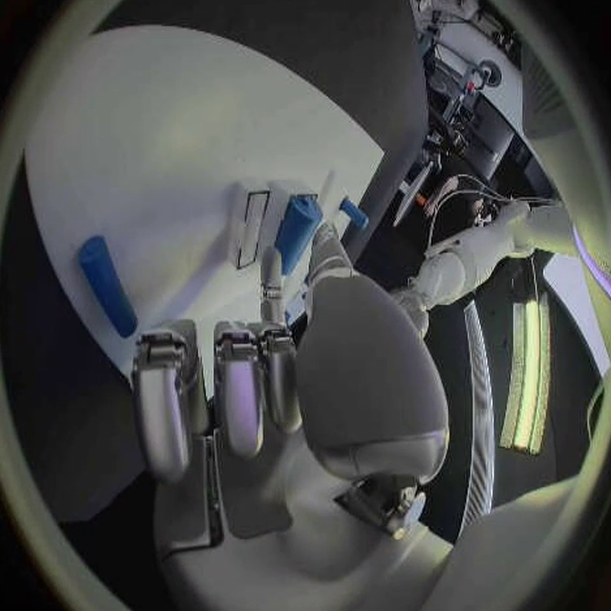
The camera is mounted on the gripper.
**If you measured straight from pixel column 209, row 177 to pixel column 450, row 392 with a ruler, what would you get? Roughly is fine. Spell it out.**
One hundred ninety-five centimetres

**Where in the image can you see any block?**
column 296, row 229

